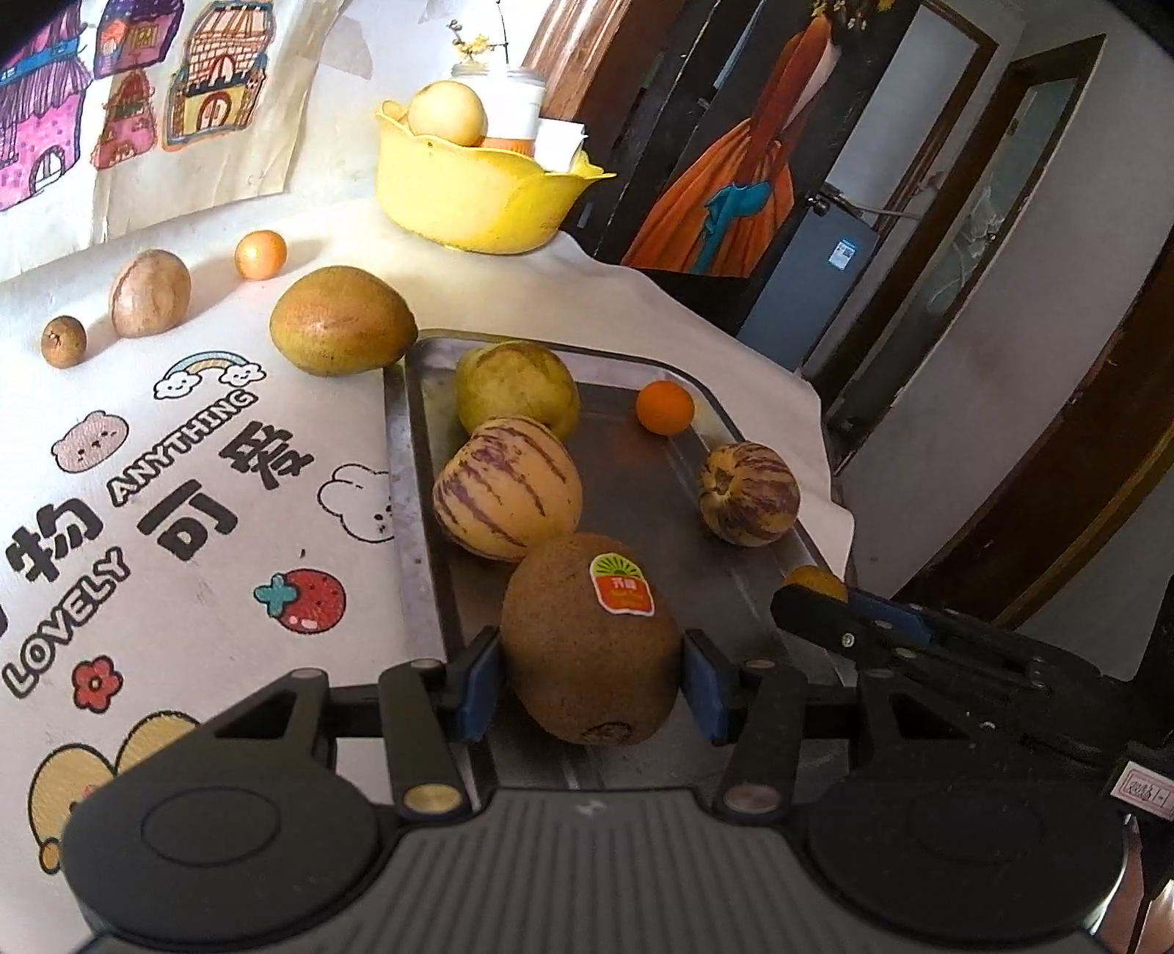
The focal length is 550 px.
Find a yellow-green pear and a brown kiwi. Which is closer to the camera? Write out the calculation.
Yellow-green pear: at (514, 386), depth ≈ 21.4 cm
Brown kiwi: at (591, 635), depth ≈ 12.7 cm
Comparison: 12.7 < 21.4
Answer: brown kiwi
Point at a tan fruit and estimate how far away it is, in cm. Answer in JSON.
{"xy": [151, 294], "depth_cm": 18.8}
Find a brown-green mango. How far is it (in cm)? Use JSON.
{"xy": [342, 320], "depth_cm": 20.9}
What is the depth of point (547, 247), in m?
0.48
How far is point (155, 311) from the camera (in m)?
0.19
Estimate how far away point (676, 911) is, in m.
0.04
